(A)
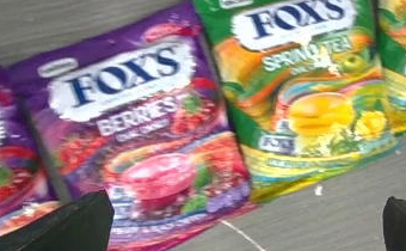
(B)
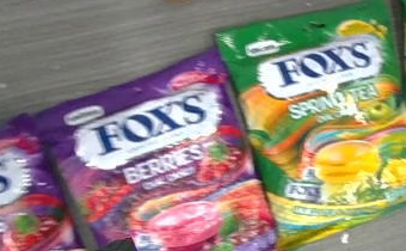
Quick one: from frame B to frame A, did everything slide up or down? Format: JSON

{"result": "up"}

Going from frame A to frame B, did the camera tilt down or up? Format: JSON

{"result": "up"}

